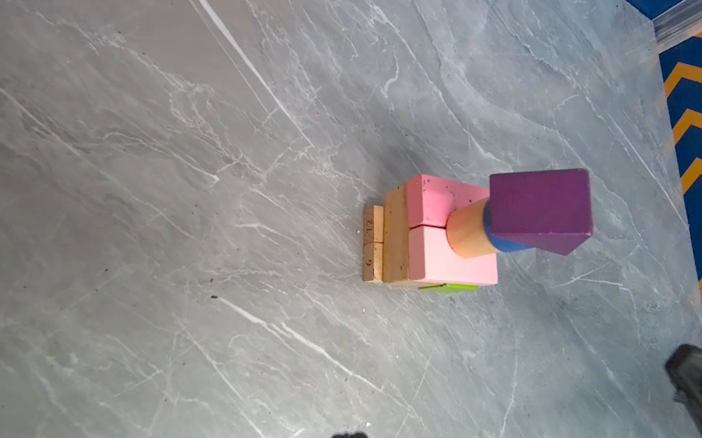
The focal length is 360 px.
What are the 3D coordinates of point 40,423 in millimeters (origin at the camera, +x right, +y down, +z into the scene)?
(-141, 87, 154)

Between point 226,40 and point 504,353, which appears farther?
point 504,353

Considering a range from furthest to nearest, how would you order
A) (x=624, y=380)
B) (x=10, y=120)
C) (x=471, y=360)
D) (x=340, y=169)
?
(x=624, y=380), (x=471, y=360), (x=340, y=169), (x=10, y=120)

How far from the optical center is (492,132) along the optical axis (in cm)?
35.4

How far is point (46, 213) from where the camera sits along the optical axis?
174 millimetres

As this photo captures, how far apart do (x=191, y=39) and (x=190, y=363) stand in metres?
0.182

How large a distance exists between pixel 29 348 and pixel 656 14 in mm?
927

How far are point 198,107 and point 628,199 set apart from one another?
51.1 cm

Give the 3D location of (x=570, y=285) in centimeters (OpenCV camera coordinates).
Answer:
(22.7, 6.5, 36.6)

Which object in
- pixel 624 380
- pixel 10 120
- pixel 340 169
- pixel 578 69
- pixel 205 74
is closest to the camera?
pixel 10 120

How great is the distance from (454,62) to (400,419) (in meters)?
0.295

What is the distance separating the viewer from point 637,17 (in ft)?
1.931

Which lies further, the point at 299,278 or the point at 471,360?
the point at 471,360

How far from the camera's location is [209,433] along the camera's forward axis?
0.185 meters

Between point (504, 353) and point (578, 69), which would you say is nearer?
point (504, 353)

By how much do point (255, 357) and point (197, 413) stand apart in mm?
40

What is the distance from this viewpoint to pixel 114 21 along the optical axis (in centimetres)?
21.0

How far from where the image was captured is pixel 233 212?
0.713 ft

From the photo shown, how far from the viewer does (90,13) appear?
0.205 metres

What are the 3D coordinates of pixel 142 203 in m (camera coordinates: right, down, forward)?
(-0.113, -0.007, 0.195)

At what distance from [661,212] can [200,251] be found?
59.8 cm

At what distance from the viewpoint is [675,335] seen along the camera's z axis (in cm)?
45.5

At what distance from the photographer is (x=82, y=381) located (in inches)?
6.49
